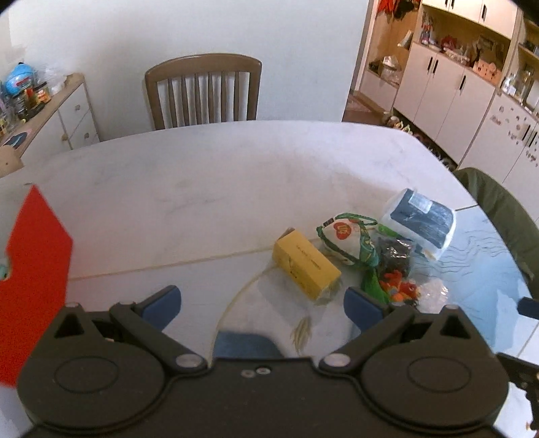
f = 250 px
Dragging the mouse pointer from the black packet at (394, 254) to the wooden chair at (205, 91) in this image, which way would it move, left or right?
Left.

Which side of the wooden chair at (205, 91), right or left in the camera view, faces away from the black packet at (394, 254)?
Left.

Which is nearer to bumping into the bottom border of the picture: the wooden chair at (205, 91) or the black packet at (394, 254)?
The black packet.

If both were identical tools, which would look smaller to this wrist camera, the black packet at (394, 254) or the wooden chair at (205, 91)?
The wooden chair.

